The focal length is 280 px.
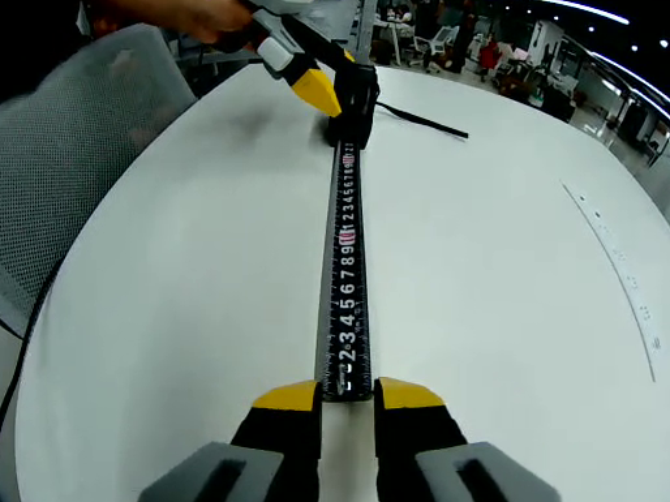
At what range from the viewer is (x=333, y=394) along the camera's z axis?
0.119 m

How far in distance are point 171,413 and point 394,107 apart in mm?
440

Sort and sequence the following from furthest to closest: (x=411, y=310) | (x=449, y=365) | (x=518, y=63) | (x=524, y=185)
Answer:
(x=518, y=63) → (x=524, y=185) → (x=411, y=310) → (x=449, y=365)

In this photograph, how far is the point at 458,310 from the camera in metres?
0.163

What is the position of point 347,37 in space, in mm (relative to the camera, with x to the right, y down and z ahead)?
(39, -975, 983)

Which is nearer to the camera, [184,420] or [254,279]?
[184,420]

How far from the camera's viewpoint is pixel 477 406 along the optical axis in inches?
4.84

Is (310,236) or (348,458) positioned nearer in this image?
(348,458)

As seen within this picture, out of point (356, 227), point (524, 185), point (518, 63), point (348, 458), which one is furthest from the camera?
point (518, 63)

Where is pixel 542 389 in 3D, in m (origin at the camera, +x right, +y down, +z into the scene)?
(0.134, 0.091, 0.125)

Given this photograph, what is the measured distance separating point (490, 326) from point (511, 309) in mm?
26

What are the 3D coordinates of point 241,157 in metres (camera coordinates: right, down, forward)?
(-0.096, -0.095, 0.259)

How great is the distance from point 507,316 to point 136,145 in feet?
1.534

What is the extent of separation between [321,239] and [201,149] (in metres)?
0.192

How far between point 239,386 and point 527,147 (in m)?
0.493

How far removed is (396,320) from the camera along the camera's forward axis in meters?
0.158

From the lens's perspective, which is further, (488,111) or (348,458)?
(488,111)

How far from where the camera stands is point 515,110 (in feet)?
1.648

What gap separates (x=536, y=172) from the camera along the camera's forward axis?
29.9 centimetres

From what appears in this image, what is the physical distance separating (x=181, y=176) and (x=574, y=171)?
1.915 feet

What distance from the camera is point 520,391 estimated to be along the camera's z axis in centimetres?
12.6

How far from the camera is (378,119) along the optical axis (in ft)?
1.101

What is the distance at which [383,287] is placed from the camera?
17.2 centimetres
